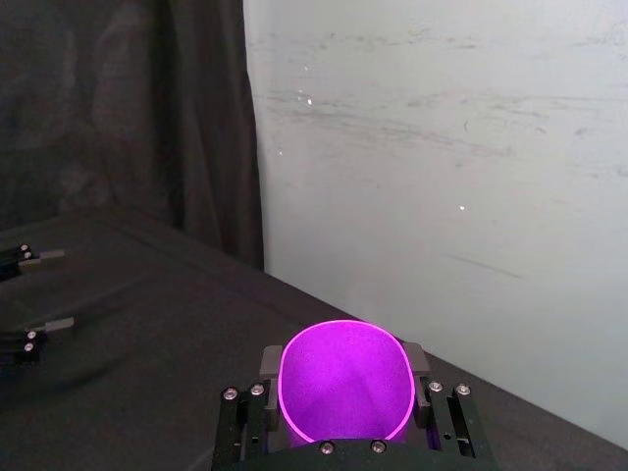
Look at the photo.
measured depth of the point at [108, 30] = 0.65 m
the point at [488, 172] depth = 0.57 m
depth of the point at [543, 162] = 0.52 m
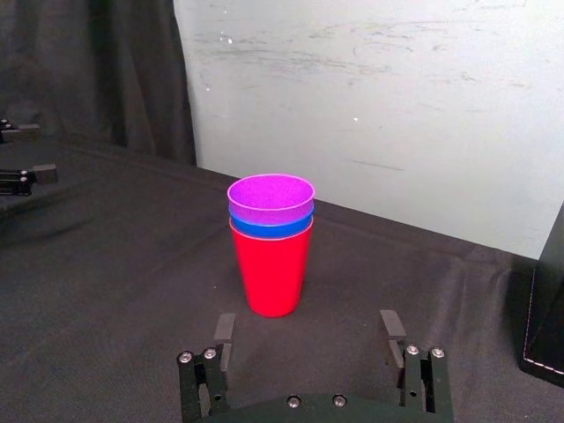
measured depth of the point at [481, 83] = 0.56 m
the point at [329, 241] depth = 0.39 m
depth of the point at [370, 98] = 0.67 m
